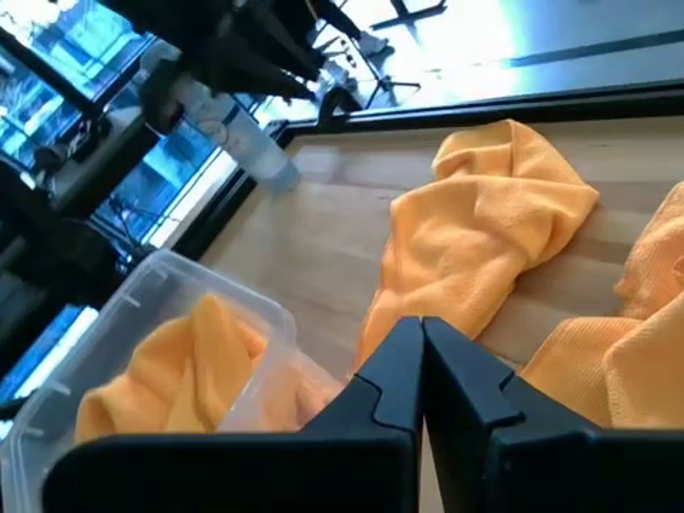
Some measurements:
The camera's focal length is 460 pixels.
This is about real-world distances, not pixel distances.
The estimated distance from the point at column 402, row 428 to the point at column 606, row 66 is 2109 millimeters.
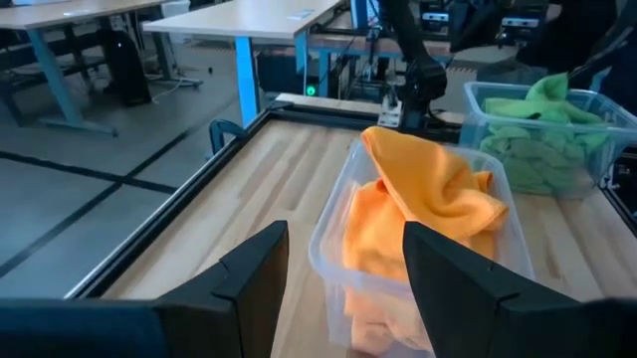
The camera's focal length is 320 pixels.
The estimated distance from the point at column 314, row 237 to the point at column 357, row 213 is 57 millimeters.
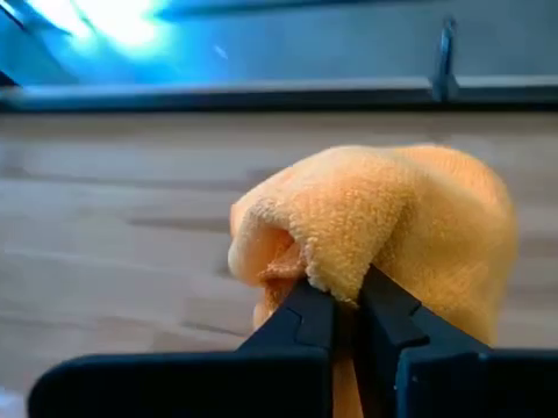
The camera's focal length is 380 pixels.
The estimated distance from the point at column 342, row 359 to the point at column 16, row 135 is 572 millimeters.
